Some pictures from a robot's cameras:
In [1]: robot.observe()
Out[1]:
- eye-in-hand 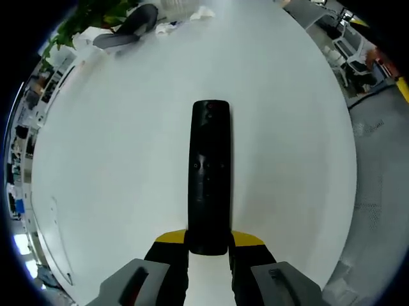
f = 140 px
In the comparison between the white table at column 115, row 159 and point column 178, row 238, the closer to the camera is point column 178, row 238.
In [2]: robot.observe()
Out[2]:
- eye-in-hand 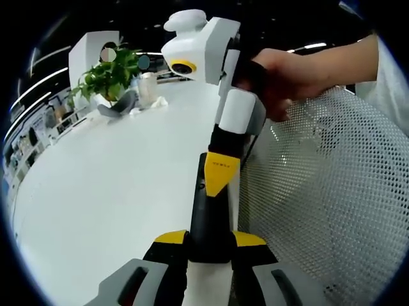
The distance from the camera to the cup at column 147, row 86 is 411 mm.
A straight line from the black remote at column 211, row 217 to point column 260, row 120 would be 94 mm long.
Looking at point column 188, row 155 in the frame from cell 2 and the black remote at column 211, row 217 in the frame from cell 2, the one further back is point column 188, row 155 in the frame from cell 2.
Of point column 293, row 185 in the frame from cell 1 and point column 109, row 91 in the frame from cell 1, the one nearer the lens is point column 293, row 185 in the frame from cell 1.
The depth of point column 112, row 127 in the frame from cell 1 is 143 mm.
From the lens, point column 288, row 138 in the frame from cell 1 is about 129 mm away.
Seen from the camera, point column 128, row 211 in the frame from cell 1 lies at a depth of 129 mm.
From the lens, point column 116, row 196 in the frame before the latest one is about 132 mm away.
